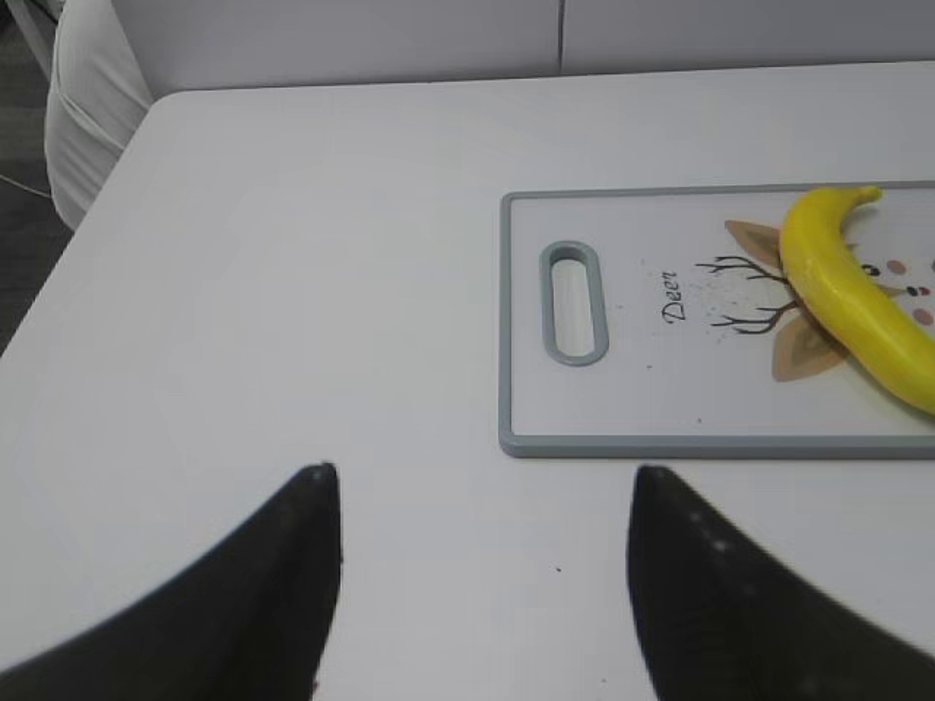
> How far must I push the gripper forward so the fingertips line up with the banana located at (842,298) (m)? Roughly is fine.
0.29 m more.
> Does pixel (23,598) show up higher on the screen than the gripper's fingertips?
No.
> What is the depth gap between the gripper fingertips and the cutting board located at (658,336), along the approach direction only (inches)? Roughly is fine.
The cutting board located at (658,336): 12 in.
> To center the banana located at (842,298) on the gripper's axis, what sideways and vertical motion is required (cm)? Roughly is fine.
Go 21 cm right and 6 cm down.
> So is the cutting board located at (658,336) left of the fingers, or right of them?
My answer: right.
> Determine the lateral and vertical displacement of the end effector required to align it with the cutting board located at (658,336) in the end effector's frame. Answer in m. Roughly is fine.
You'd move 0.11 m right and 0.09 m down.
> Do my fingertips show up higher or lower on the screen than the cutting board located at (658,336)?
In the picture, the fingertips appear lower than the cutting board located at (658,336).
